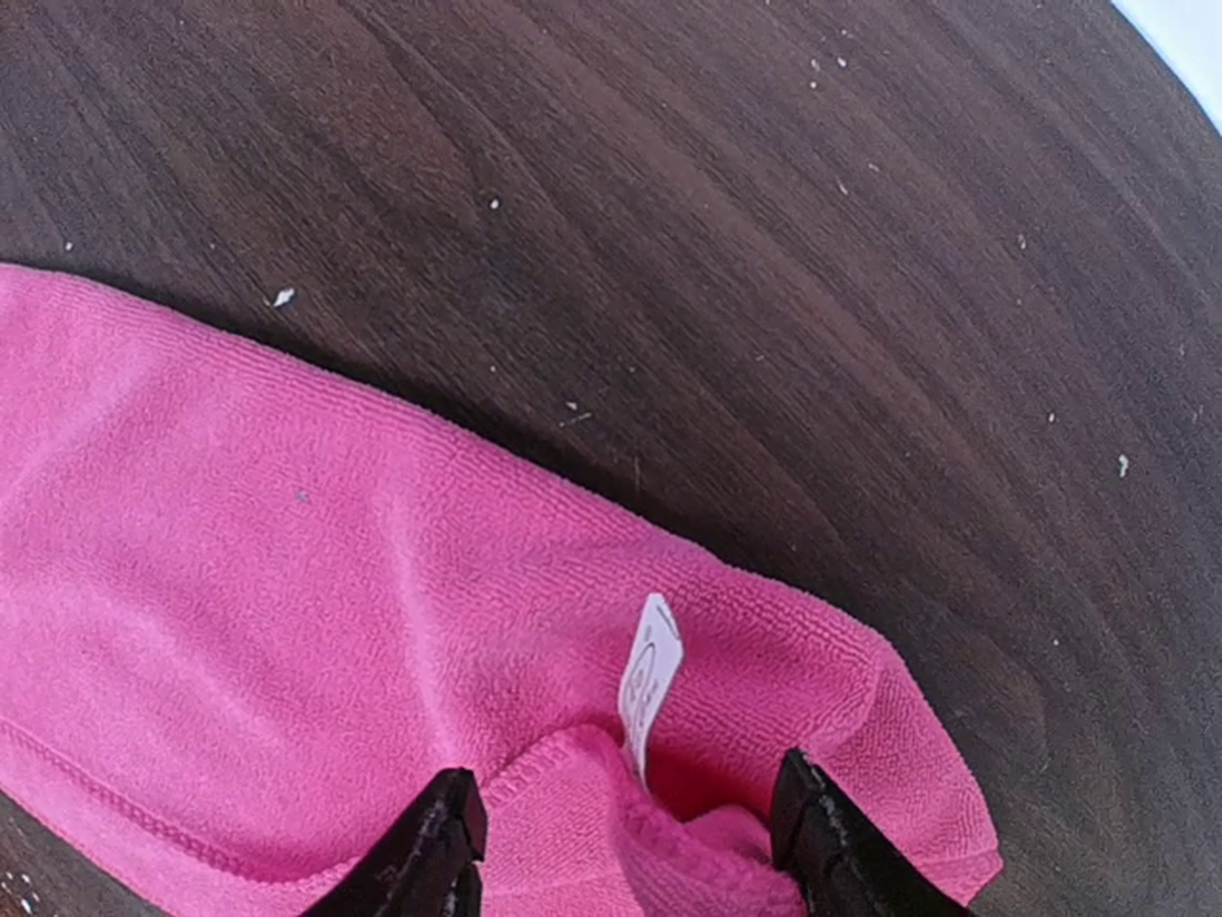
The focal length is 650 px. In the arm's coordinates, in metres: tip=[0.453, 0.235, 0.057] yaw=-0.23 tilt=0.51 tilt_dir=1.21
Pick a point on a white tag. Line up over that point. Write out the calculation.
White tag: pixel (655, 658)
Going straight down, the gripper lands at: (621, 749)
Gap right in the image ~ 0.006 m
Gap up in the image ~ 0.019 m
Image right, in the arm's axes = (cos(yaw), sin(yaw)) = (cos(-0.23), sin(-0.23)) = (0.974, -0.228)
Image up, in the arm's axes = (-sin(yaw), cos(yaw)) = (0.228, 0.974)
Move = gap right * image right + gap up * image up = 0.006 * (0.974, -0.228) + 0.019 * (0.228, 0.974) = (0.010, 0.017) m
New position = tip + move = (0.453, 0.235) + (0.010, 0.017) = (0.463, 0.252) m
Distance to move = sqrt(0.010**2 + 0.017**2) = 0.01972 m
Lined up before moving (within 0.02 m)? 0.01972 < 0.02, so yes
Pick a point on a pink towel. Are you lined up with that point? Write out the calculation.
Pink towel: pixel (291, 600)
Going straight down, the gripper lands at: (621, 749)
Gap right in the image ~ -0.071 m
Gap up in the image ~ 0.027 m
Image right, in the arm's axes = (cos(yaw), sin(yaw)) = (cos(-0.23), sin(-0.23)) = (0.974, -0.228)
Image up, in the arm's axes = (-sin(yaw), cos(yaw)) = (0.228, 0.974)
Move = gap right * image right + gap up * image up = -0.071 * (0.974, -0.228) + 0.027 * (0.228, 0.974) = (-0.063, 0.042) m
New position = tip + move = (0.453, 0.235) + (-0.063, 0.042) = (0.390, 0.277) m
Distance to move = sqrt((-0.063)**2 + 0.042**2) = 0.076 m
Lined up (within 0.02 m)? 0.076 >= 0.02, so no
